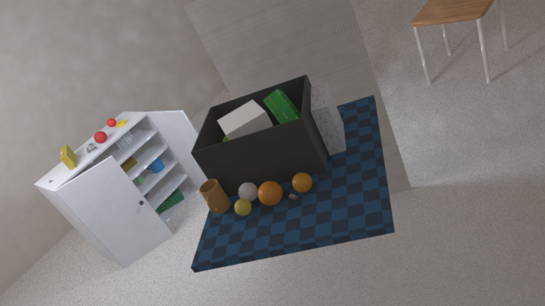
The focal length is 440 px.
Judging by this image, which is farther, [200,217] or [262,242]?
[200,217]

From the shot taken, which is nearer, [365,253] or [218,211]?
[218,211]

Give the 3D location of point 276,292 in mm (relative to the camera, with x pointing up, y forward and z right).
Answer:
(-674, 2114, 17)

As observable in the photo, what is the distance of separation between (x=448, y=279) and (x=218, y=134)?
1106 millimetres

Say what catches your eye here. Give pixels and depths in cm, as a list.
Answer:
- ball (248,192): 145.1 cm
- box (327,118): 143.1 cm
- mug (214,197): 147.3 cm

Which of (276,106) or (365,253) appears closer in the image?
(276,106)

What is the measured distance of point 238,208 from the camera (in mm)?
1413

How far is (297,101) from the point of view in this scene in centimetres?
164.4

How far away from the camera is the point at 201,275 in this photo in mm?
2428

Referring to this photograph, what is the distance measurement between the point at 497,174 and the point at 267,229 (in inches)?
53.56

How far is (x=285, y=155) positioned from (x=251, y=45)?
2.251 ft

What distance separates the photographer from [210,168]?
149.7 cm

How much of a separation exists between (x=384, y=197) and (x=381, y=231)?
11.8 cm

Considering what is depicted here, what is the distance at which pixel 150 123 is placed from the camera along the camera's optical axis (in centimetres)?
287.9

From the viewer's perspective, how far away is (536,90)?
8.196 ft

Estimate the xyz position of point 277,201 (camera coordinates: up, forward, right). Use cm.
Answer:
(-15.4, 140.0, 1.6)

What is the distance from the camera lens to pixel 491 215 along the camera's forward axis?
195.6 cm

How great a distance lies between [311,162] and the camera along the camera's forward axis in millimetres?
1435
